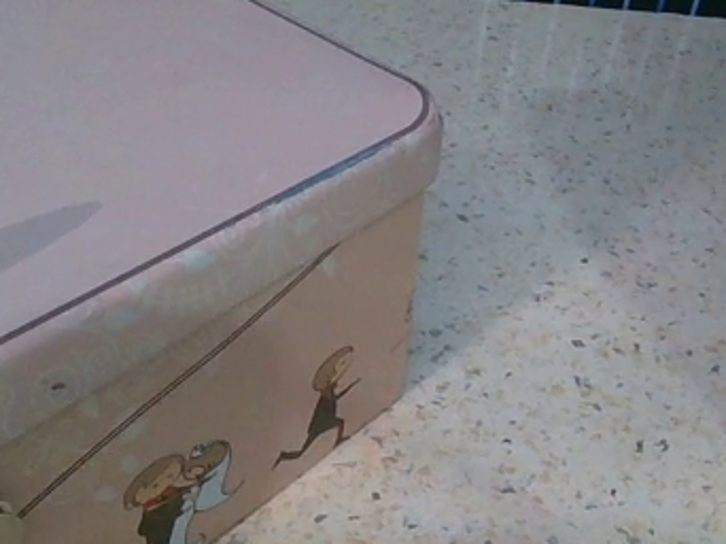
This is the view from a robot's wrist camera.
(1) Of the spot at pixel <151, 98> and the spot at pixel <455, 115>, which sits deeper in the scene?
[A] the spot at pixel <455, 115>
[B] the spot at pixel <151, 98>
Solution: A
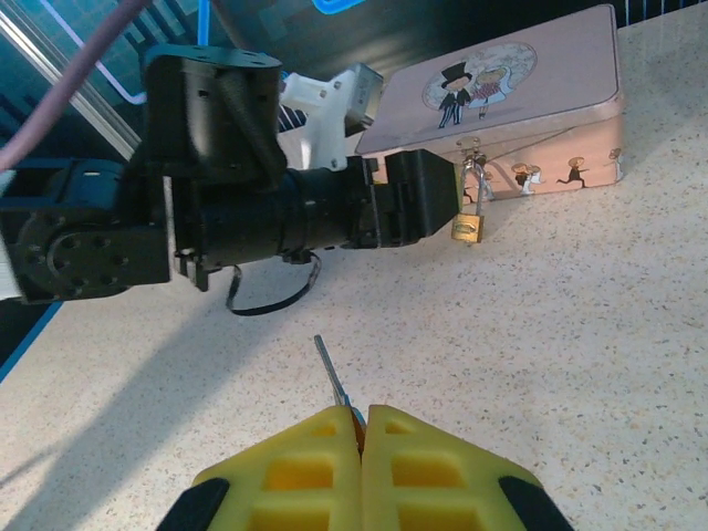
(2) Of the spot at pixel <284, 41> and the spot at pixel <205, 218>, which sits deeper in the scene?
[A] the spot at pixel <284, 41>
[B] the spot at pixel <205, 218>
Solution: A
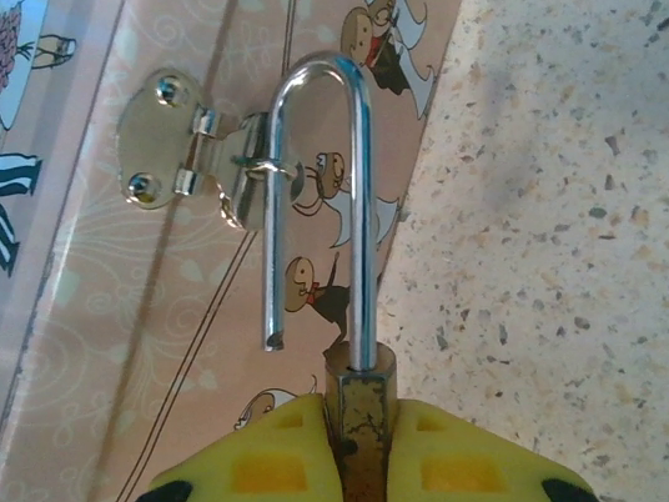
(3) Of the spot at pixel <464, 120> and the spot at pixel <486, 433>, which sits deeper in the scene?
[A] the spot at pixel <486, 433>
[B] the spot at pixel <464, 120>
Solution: B
